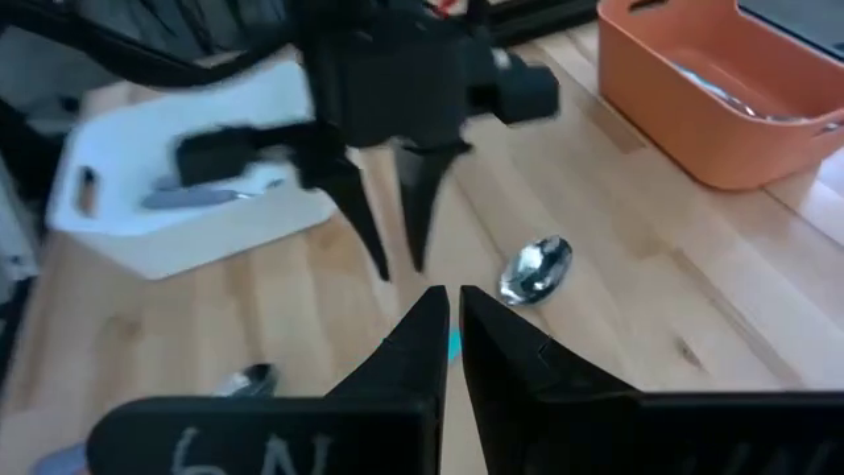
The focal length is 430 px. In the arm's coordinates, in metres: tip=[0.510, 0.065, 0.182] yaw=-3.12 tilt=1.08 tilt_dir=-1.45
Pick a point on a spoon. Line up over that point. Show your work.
Spoon: at (537, 268)
Going straight down, the gripper lands at: (493, 466)
Gap right in the image ≈ 0.044 m
Gap up in the image ≈ 0.119 m
Image right, in the arm's axes = (cos(yaw), sin(yaw)) = (cos(-3.12), sin(-3.12)) = (-1.000, -0.022)
Image up, in the arm's axes = (-sin(yaw), cos(yaw)) = (0.022, -1.000)
Move = gap right × image right + gap up × image up = 0.044 × (-1.000, -0.022) + 0.119 × (0.022, -1.000) = (-0.041, -0.120) m
Target = tip + move = (0.510, 0.065) + (-0.041, -0.120) = (0.469, -0.055) m
Distance to move = √((-0.041)² + (-0.120)²) = 0.127 m
Lined up before moving (within 0.02 m)? 0.127 ≥ 0.02, so no
